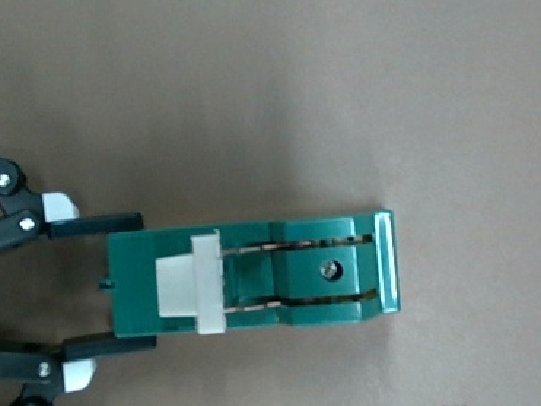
Operator: How far from the camera would you say point (x=426, y=246) is in cm?
Robot: 25.8 cm
Operator: Between point (x=452, y=24) and point (x=524, y=41), what's the distance in cm?
Robot: 3.5 cm
Operator: Depth reading at point (x=158, y=126) in cm?
Robot: 26.6 cm
Operator: depth from camera for point (x=244, y=199)
Report lengths in cm.
Robot: 26.3 cm
Operator: What's the length of the vector from point (x=76, y=100) to point (x=426, y=246) in cm?
Robot: 17.5 cm
